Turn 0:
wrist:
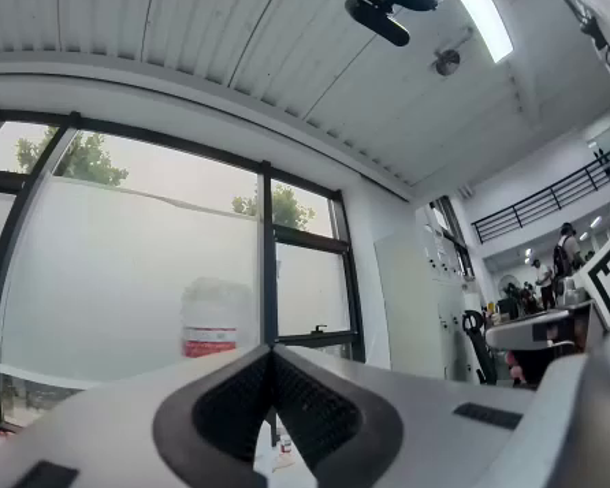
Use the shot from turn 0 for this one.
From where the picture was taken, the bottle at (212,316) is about 0.58m away.
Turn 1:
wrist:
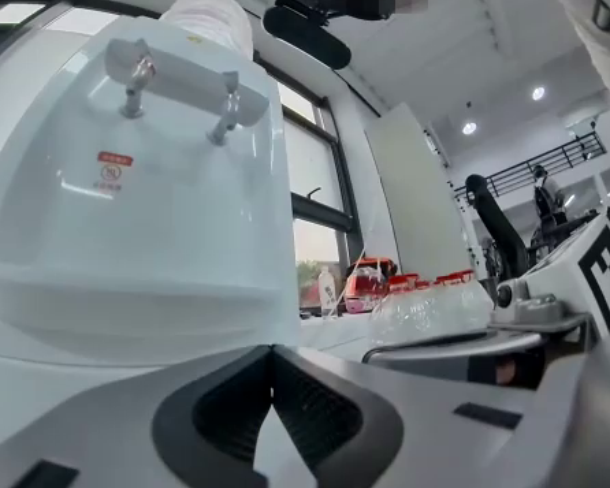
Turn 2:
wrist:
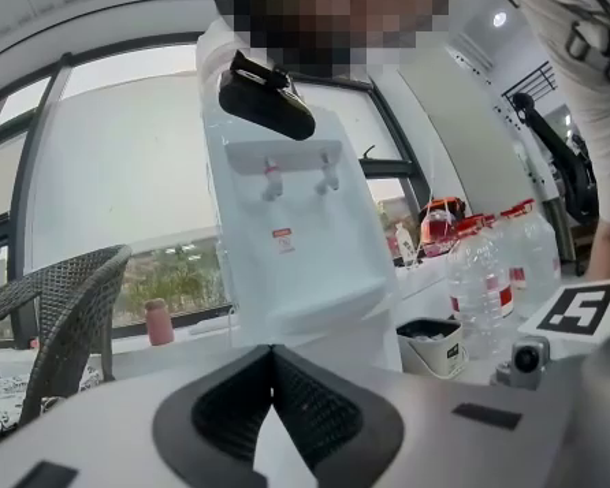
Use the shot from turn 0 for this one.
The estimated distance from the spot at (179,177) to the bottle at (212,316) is 1.23m.
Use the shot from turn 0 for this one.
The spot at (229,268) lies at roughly 1.32m from the camera.
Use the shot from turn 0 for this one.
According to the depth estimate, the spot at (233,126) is 1.39m from the camera.
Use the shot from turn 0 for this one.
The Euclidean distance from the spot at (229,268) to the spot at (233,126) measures 1.08m.
